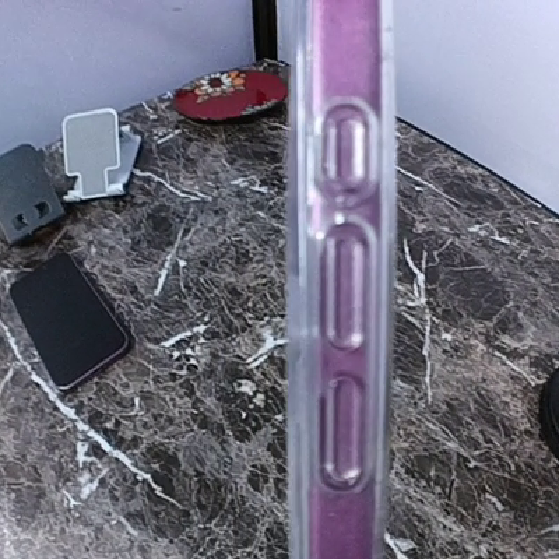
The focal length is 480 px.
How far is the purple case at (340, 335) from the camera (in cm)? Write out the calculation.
Real span ≈ 1.2 cm
Edge pixels: (289, 335), (390, 335)
Span in the image = 390 - 289 = 101 px
Depth = focal length * real span / span in the image = 480 * 1.2 / 101 = 5.7 cm
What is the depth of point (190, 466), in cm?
30.4
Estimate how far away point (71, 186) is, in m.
0.48
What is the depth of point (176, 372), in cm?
34.6
